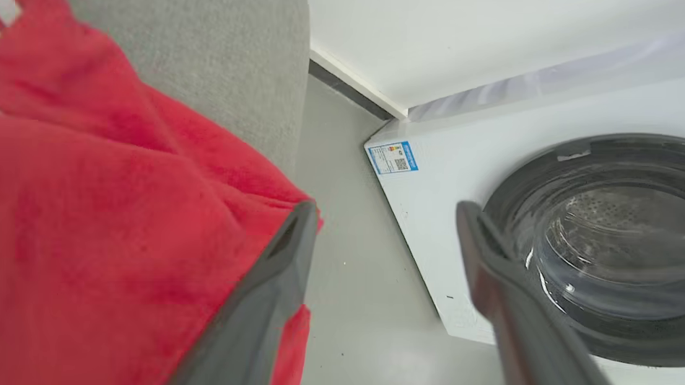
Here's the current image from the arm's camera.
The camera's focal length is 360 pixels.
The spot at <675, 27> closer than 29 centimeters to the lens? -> no
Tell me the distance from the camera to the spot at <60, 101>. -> approx. 13.2 centimeters
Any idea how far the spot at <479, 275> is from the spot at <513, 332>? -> approx. 1.7 centimeters
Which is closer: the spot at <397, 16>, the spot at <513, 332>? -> the spot at <513, 332>
